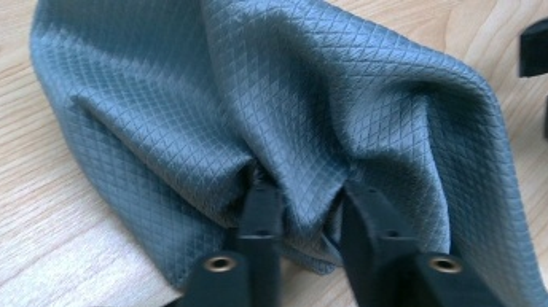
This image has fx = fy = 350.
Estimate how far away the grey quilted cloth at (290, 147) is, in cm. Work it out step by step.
True size: about 12.3 cm
Opposite edges: (60, 122), (513, 172)
Size in the image = sqrt((513 - 60)^2 + (172 - 122)^2) = 456 px
Distance from the camera = focal length * true size / size in the image = 350 * 12.3 / 456 = 9.4 cm
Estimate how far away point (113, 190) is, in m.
0.100
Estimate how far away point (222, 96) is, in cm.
8.8
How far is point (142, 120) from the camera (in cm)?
9.5
